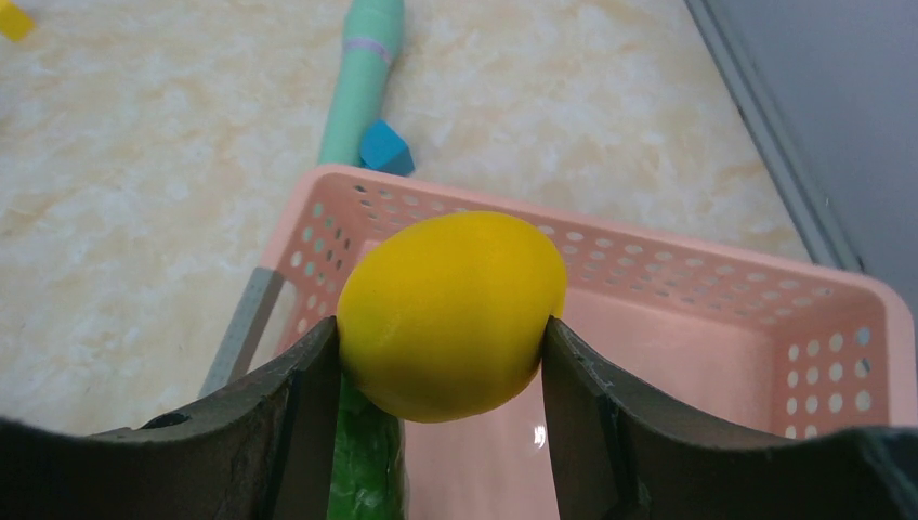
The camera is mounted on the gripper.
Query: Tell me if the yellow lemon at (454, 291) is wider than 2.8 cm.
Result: yes
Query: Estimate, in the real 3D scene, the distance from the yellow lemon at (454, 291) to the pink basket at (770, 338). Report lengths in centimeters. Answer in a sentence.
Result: From the yellow lemon at (454, 291) to the pink basket at (770, 338) it is 24.7 cm.
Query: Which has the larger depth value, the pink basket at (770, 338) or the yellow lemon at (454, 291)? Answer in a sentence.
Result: Of the pair the pink basket at (770, 338) and the yellow lemon at (454, 291), the one farther out is the pink basket.
